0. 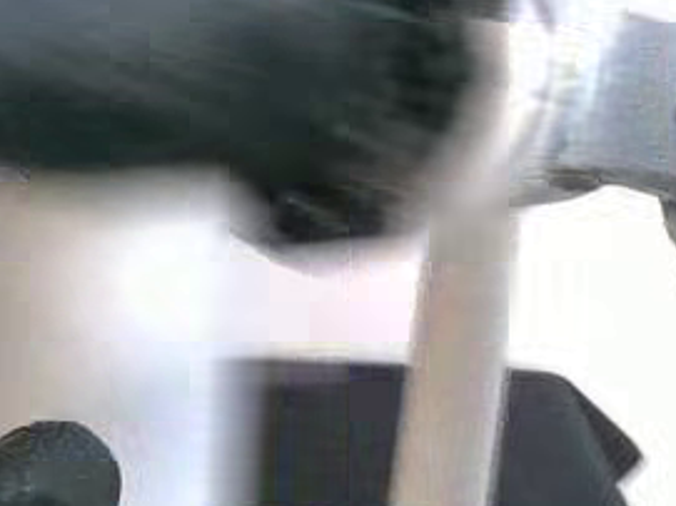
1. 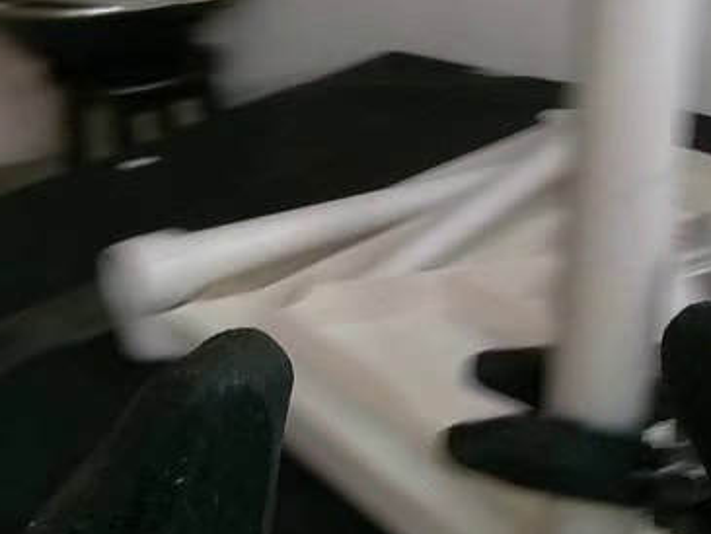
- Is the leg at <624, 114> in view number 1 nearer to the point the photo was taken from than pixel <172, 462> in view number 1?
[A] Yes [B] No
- B
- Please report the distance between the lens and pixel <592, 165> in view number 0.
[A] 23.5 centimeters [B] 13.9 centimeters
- A
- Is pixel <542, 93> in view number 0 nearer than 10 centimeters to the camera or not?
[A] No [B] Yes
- A
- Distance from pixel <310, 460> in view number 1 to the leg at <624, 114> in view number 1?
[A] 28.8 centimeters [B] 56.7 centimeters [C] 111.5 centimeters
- A
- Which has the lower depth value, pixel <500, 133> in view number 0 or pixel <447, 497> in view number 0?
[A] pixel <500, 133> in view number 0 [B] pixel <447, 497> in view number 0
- A
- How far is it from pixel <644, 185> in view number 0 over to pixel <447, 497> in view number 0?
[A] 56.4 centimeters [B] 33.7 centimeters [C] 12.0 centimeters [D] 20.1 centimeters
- D
